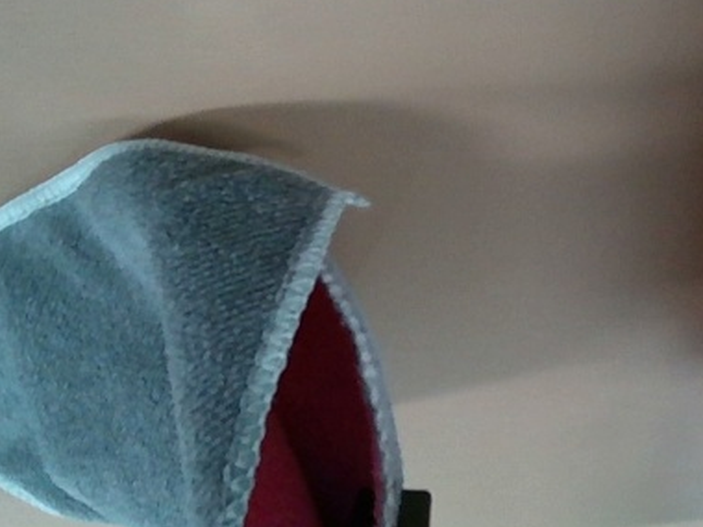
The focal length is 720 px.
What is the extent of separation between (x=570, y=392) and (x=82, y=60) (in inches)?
7.75

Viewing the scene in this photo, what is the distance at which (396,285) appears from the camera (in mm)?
234

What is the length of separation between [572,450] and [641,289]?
9.1cm

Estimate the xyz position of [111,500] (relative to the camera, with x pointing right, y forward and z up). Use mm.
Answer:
(-70, 221, -70)

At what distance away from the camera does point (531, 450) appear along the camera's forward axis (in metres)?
0.290

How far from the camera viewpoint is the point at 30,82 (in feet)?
0.637

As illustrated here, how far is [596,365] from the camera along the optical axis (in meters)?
0.256

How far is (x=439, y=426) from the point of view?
0.921 ft

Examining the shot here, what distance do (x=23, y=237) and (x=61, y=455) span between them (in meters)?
0.067

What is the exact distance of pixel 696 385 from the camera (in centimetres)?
26.2

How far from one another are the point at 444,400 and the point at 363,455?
12.4 cm

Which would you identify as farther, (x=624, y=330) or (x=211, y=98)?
(x=624, y=330)

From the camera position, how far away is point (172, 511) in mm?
192

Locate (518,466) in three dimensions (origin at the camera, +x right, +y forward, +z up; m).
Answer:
(0.072, 0.298, -0.087)

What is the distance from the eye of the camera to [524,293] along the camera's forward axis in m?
0.235

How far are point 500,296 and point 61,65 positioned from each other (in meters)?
0.144

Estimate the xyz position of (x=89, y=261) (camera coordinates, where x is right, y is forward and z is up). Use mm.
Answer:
(-74, 216, 0)

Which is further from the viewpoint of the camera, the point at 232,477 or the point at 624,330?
the point at 624,330

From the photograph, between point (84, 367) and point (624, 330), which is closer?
point (84, 367)

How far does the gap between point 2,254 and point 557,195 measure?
6.45 inches

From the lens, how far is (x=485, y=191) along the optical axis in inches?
8.26

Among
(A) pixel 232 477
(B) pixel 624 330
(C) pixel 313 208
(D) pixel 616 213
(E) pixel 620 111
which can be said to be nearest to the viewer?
(A) pixel 232 477

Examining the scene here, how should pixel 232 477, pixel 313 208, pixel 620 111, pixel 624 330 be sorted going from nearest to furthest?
pixel 232 477 < pixel 313 208 < pixel 620 111 < pixel 624 330
